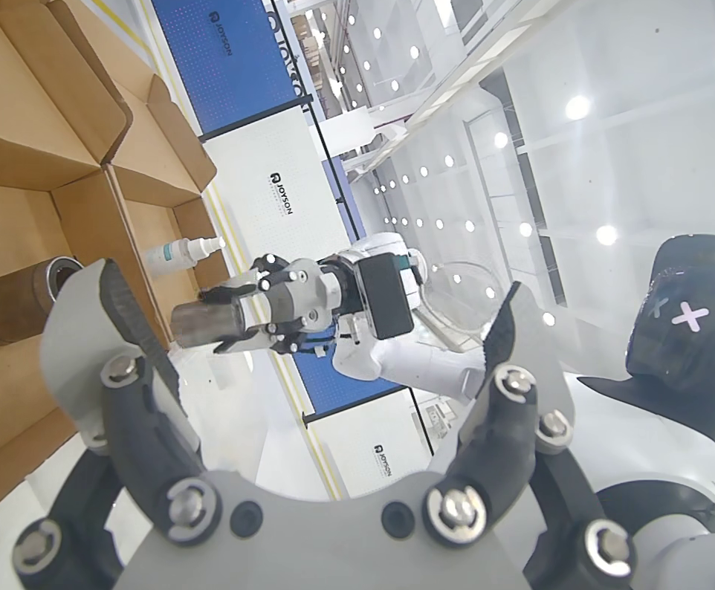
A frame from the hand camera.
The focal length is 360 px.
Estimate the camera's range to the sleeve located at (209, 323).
276 millimeters
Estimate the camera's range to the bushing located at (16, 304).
235 millimeters
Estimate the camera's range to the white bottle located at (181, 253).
431 millimeters
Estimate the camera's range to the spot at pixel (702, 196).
2810 millimeters
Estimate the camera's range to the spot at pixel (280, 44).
3716 millimeters
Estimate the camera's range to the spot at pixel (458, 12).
3982 millimeters
